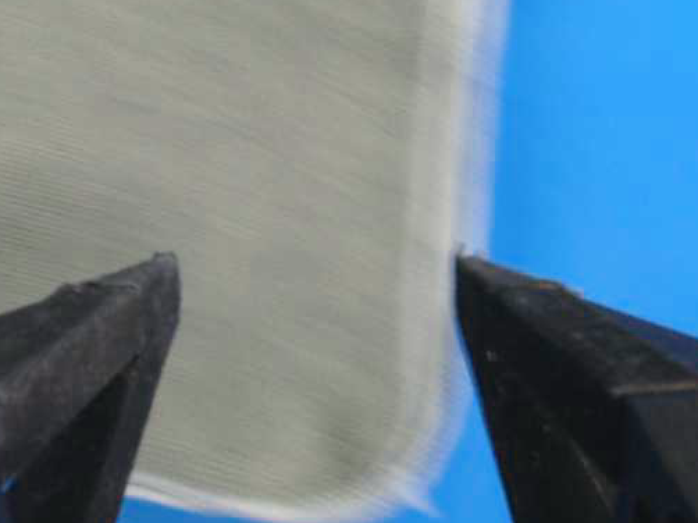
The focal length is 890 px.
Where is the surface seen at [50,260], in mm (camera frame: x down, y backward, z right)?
(0, -233, -80)

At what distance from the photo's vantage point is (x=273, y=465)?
24.1 centimetres

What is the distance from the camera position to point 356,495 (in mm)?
244

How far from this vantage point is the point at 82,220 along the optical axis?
0.776ft

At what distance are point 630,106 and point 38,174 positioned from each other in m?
0.175

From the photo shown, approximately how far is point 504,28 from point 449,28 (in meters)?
0.017

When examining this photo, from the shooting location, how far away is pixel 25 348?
9.6 cm

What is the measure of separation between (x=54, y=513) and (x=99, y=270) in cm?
12.8

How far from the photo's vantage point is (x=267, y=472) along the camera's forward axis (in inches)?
9.45

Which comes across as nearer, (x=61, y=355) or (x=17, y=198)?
(x=61, y=355)

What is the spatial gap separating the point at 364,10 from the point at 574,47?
0.065 meters

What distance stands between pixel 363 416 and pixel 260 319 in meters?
0.039

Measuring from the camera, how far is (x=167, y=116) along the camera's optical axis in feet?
0.800

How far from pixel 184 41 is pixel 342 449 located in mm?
123

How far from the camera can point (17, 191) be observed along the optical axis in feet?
0.766

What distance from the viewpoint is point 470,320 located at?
148 mm

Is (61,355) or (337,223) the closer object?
(61,355)

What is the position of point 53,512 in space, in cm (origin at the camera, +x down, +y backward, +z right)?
(3.3, -11.5, -3.9)

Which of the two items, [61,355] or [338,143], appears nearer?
[61,355]

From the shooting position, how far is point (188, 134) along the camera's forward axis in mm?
245

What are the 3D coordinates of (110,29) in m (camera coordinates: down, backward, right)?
(-0.065, -0.243, -0.066)
